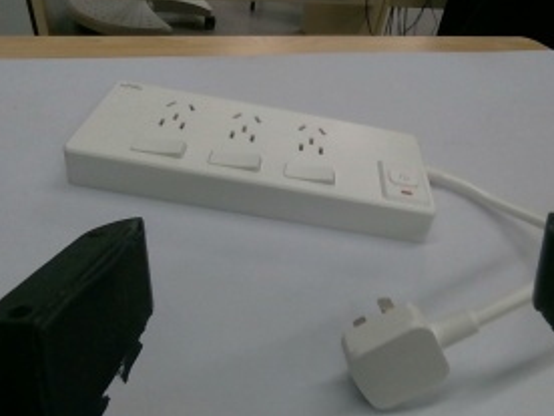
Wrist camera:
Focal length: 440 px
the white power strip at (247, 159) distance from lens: 26 cm
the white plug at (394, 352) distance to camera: 17 cm
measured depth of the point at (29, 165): 26 cm
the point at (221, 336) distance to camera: 20 cm
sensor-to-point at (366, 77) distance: 43 cm
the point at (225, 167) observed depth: 25 cm
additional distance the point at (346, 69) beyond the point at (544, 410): 25 cm
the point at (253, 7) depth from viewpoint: 233 cm
